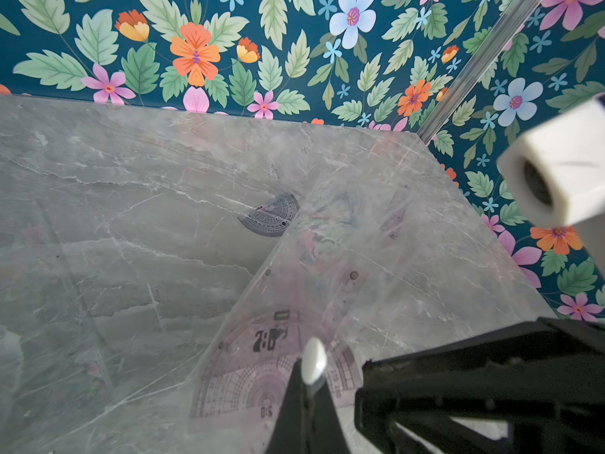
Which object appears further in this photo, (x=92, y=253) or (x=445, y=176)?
(x=445, y=176)

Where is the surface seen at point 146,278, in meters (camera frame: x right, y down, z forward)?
(-0.162, 0.050, 0.271)

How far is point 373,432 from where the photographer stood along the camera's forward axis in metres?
0.09

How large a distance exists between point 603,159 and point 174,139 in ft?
1.44

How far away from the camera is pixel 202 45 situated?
1.307ft

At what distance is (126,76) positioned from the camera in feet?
1.30

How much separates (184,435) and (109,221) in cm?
22.1

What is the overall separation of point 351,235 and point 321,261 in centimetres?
7.4

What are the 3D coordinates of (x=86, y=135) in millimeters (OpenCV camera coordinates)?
(-285, -113, 346)

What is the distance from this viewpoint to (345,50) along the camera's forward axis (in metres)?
0.47

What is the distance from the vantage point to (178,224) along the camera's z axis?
0.32 meters

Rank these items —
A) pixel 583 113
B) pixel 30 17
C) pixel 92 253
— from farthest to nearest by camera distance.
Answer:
pixel 30 17
pixel 92 253
pixel 583 113

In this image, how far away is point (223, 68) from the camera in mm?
431

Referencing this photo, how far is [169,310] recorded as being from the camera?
10.27 inches

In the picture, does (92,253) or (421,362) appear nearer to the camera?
(421,362)

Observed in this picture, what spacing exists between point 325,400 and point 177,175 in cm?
35.4

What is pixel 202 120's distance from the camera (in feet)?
1.43

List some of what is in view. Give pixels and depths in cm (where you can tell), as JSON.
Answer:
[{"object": "clear plastic pouch", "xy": [334, 274]}, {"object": "purple protractor", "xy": [259, 377]}, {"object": "grey-purple protractor", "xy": [272, 216], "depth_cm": 36.9}]
